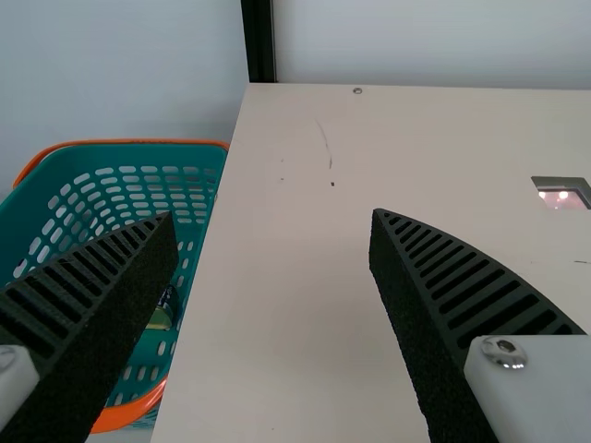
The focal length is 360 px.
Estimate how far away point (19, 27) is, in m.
0.56
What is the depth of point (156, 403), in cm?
28.8
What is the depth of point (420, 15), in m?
0.52
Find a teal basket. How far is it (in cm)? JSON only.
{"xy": [87, 191], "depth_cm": 55.0}
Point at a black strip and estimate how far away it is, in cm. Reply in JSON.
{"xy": [263, 66], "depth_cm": 54.5}
